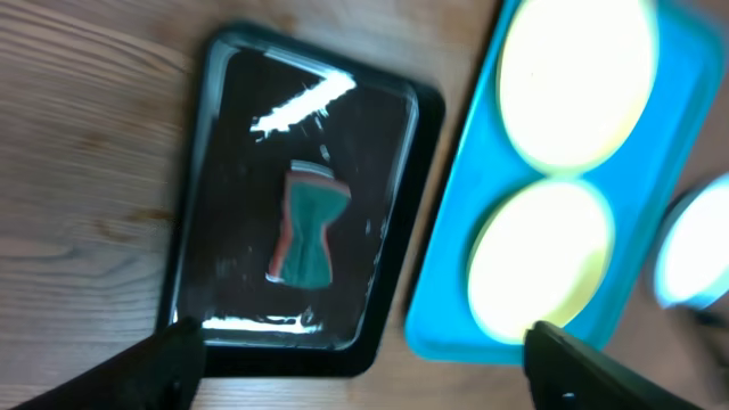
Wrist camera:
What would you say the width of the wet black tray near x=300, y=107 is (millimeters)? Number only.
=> 194
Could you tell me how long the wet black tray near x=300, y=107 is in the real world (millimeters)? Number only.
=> 286
